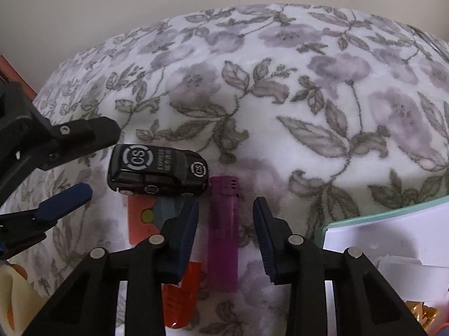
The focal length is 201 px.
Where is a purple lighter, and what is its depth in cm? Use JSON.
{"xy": [223, 233], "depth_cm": 12.1}
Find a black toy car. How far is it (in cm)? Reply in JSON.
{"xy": [156, 170], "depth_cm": 11.9}
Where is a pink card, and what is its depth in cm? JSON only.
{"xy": [142, 224], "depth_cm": 12.7}
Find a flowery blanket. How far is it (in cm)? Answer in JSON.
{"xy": [318, 102], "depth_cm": 15.4}
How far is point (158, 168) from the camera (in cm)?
12.0
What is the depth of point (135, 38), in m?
0.332
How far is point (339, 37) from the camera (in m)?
0.184
